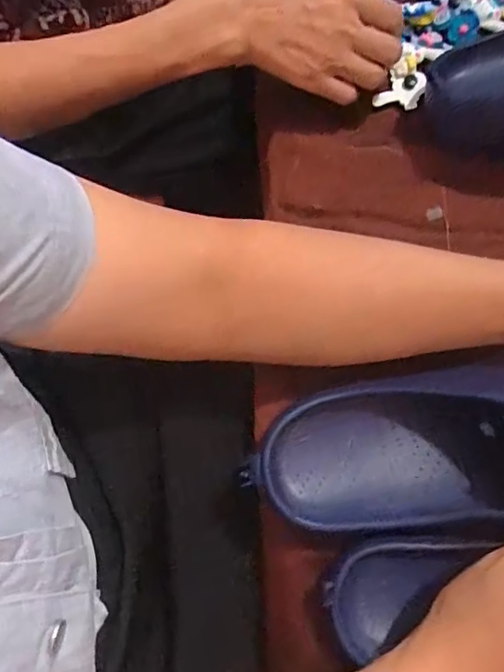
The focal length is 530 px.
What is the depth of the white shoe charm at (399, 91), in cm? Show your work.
Endpoints: (374, 94), (423, 94)
Actual span ≈ 3.9 cm
Apparent span = 423 − 374 = 49 px
Depth = focal length × actual span / apparent span = 530 × 3.9 / 49 = 42.2 cm
